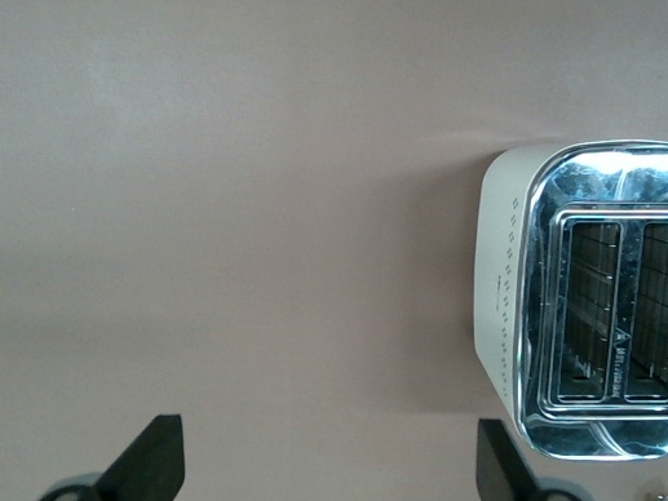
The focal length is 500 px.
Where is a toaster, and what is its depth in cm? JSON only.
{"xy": [604, 238], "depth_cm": 37.1}
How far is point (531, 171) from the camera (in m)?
0.372
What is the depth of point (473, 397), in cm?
57.2
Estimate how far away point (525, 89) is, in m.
0.510
